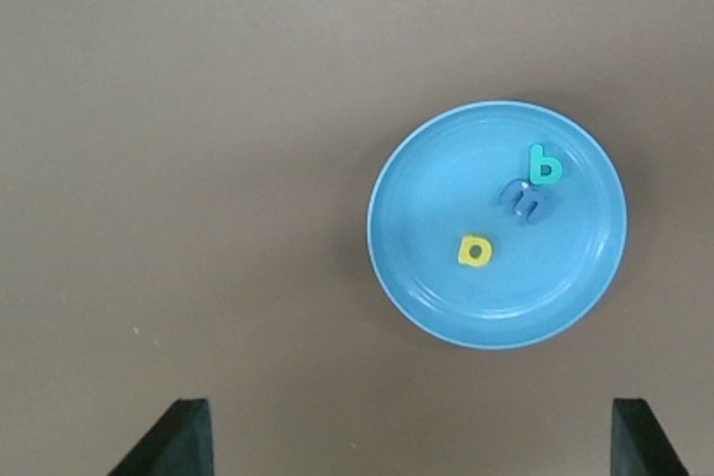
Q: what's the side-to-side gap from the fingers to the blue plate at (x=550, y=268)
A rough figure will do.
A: 8 centimetres to the right
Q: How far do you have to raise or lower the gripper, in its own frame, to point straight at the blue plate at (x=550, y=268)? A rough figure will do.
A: 6 centimetres down
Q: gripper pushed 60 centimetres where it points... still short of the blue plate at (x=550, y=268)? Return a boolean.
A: false
